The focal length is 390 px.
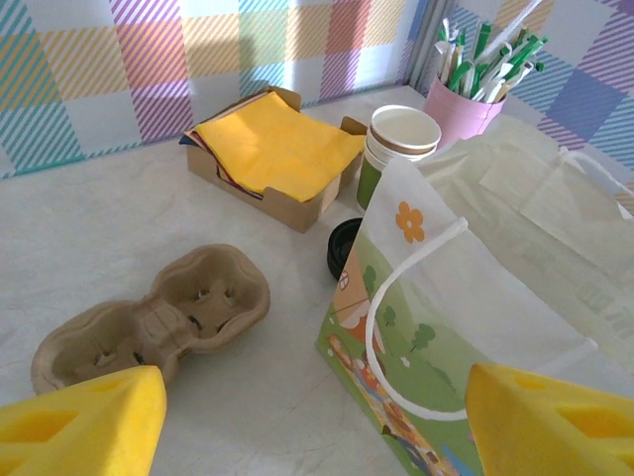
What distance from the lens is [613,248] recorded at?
25.3 centimetres

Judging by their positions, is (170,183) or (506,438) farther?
(170,183)

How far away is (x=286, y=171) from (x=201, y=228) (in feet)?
0.47

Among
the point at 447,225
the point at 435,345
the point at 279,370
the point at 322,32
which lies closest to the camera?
the point at 447,225

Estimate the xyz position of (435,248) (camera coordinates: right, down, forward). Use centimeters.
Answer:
(6.3, 0.5, 19.9)

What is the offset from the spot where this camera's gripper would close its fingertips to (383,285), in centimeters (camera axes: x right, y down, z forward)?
(3.9, -1.0, 11.9)

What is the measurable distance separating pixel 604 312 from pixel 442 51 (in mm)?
382

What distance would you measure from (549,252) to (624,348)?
0.08 meters

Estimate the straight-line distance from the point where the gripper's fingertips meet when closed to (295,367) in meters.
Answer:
0.33

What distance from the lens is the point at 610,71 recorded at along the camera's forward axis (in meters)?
0.59

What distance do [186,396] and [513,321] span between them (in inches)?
12.23

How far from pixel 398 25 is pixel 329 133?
12.91 inches

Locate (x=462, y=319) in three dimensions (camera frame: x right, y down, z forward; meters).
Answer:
(0.083, 0.044, 0.212)

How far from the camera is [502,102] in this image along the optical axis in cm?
52.7

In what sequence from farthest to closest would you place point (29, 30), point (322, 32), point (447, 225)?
point (322, 32)
point (29, 30)
point (447, 225)

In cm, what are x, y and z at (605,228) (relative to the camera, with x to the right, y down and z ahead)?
(19.5, -0.7, 25.4)

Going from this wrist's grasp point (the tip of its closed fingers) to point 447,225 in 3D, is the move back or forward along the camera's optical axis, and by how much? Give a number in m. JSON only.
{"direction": "forward", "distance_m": 0.106}

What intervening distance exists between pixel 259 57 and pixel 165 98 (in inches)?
6.58

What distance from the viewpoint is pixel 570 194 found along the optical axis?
10.52 inches

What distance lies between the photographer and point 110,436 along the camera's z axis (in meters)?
0.07

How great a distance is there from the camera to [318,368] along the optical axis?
41.2 cm

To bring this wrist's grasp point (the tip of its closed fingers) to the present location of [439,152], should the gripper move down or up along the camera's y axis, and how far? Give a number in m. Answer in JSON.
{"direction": "up", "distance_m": 0.094}

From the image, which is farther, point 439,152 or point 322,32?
point 322,32

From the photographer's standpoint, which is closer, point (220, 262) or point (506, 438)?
point (506, 438)

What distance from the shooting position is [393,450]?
0.37 m

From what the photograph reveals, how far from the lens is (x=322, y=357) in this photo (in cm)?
42.0

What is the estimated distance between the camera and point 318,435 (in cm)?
36.8
